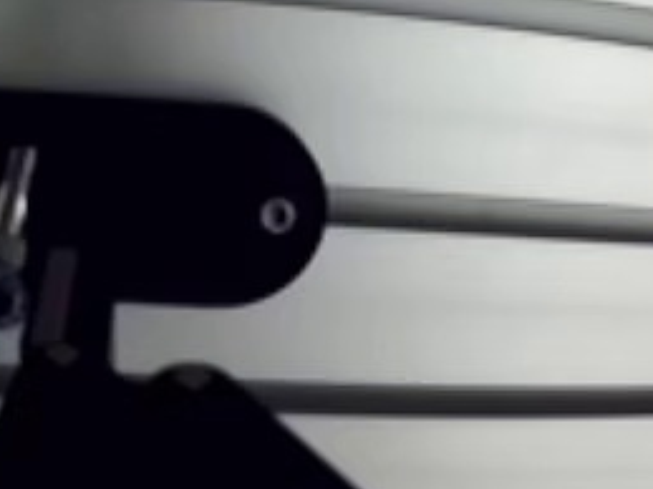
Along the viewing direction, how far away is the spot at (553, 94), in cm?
Depth: 22.7 centimetres.
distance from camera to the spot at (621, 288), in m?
0.248 metres.
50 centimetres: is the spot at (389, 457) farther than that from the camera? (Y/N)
N.
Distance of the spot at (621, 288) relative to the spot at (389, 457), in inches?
3.0 inches or so.
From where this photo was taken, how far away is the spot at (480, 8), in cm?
22.3 centimetres.
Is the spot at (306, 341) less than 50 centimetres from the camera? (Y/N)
Y.
